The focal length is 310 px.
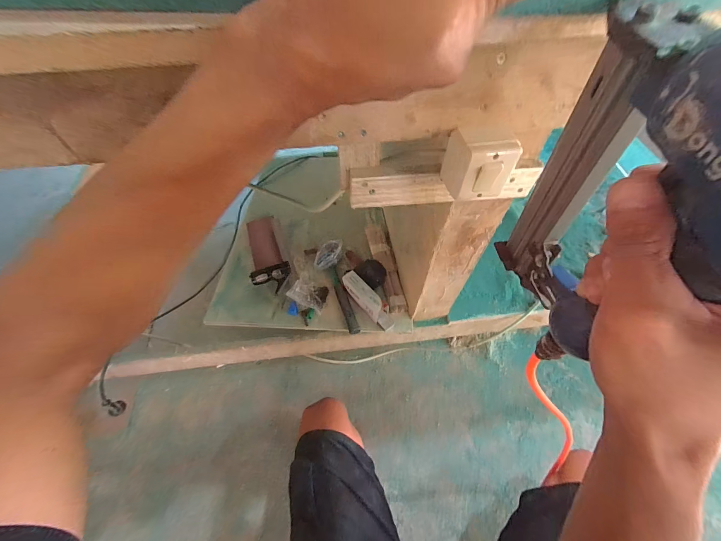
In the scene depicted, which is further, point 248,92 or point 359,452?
point 359,452

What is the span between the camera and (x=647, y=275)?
0.132 m

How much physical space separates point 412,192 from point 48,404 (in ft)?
1.141

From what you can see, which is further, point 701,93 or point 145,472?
point 145,472

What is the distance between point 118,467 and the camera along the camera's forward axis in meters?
0.732

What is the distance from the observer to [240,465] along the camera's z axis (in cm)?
74.3

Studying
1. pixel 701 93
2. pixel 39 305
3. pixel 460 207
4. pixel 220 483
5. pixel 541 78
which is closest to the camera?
pixel 701 93

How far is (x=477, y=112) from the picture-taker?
28.1cm

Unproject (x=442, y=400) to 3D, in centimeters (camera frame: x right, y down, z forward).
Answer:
(21.7, 34.3, 80.6)

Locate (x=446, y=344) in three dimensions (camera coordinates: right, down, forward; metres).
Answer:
(0.250, 0.214, 0.886)

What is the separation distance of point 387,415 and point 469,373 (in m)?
0.251

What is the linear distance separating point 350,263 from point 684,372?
691 millimetres

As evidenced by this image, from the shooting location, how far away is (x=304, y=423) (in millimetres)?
665

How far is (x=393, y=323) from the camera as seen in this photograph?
2.323 feet

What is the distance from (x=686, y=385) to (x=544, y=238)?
0.145 meters

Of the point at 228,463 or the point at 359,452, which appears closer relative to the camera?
the point at 359,452

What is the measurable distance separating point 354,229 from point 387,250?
0.364ft

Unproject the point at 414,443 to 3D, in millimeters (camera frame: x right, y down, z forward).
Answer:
(134, 431, 760)

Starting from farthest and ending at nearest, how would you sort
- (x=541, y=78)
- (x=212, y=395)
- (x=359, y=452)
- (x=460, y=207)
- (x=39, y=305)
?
(x=212, y=395)
(x=359, y=452)
(x=460, y=207)
(x=541, y=78)
(x=39, y=305)

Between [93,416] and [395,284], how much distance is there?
0.856 m

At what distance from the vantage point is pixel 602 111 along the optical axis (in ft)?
0.552

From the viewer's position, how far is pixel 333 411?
0.679 meters

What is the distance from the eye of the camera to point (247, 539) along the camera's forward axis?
66.8 cm
